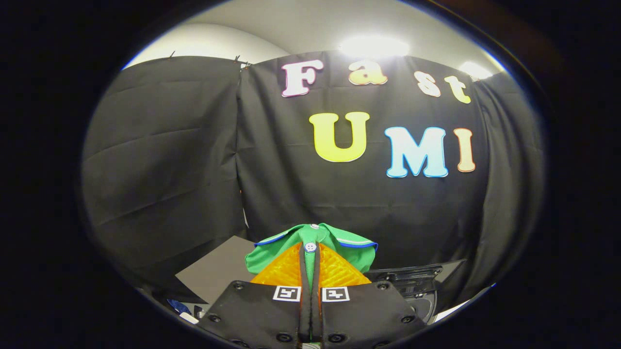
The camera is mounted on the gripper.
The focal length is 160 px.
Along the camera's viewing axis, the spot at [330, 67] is 714 mm out.
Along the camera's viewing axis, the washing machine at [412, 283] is 264 mm out.
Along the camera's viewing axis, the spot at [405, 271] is 289 mm out.
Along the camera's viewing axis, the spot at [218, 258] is 356 mm out.
